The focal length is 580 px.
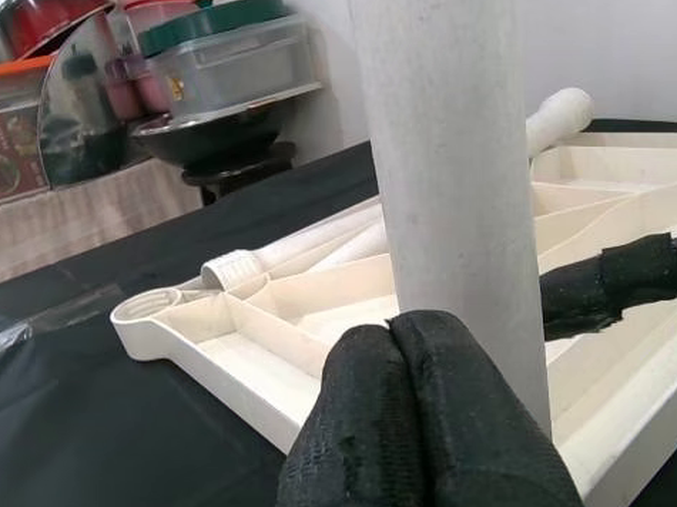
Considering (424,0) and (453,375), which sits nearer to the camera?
(453,375)

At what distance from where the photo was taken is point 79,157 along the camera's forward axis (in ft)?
3.857

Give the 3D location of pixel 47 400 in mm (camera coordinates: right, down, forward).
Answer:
(-200, 102, 395)

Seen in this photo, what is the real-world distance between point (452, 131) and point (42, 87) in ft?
3.956

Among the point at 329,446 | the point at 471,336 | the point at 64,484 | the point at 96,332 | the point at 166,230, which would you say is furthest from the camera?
the point at 166,230

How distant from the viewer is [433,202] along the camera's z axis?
0.123 meters

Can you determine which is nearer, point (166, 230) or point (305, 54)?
point (166, 230)

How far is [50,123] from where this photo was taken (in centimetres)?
114.0

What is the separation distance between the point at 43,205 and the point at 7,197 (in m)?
0.064

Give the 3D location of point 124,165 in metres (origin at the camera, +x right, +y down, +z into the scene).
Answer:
(-0.456, -0.186, 1.251)

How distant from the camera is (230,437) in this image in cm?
31.6

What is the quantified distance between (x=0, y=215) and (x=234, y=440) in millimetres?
971

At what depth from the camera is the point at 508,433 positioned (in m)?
0.062

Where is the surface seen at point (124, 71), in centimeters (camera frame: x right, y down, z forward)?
(-46.1, -39.1, 127.2)

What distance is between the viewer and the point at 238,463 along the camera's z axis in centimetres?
29.5

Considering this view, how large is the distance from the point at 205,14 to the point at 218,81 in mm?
108

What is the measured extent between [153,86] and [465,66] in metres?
1.233

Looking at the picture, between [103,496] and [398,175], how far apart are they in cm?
26.0

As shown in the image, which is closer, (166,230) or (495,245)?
(495,245)

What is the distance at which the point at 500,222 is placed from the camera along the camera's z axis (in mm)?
125

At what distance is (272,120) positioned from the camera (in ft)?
3.618

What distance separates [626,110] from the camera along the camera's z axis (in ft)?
2.425

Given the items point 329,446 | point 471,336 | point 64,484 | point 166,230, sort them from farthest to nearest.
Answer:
point 166,230 > point 64,484 > point 471,336 > point 329,446
